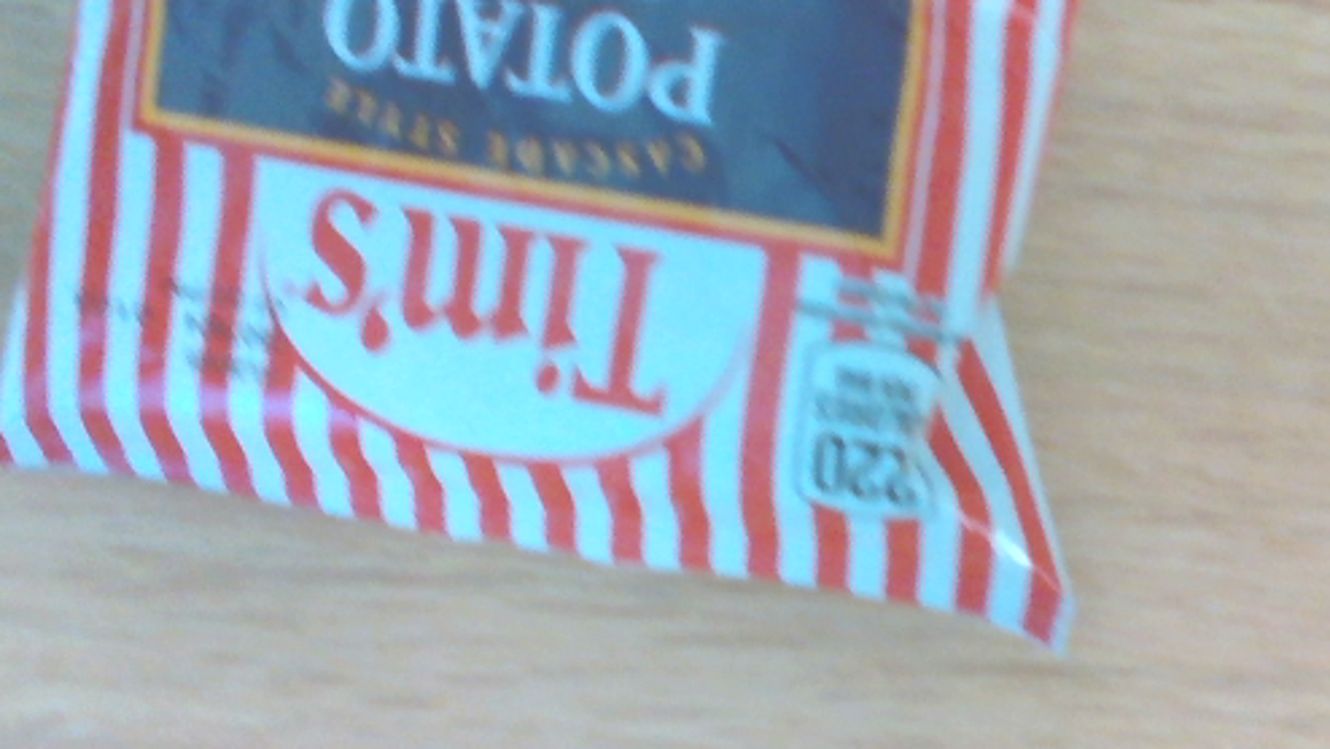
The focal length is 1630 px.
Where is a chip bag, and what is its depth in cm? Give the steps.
Position in the image: (545, 154)
Endpoints: (54, 153), (1027, 212)
Size in pixels = √((1027 − 54)² + (212 − 153)²) = 975 px
True size ≈ 11.5 cm
Distance from the camera = focal length × true size / size in pixels = 1630 × 11.5 / 975 = 19.2 cm
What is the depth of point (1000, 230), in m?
0.191
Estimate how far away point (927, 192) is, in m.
0.185
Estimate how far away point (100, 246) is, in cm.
19.3
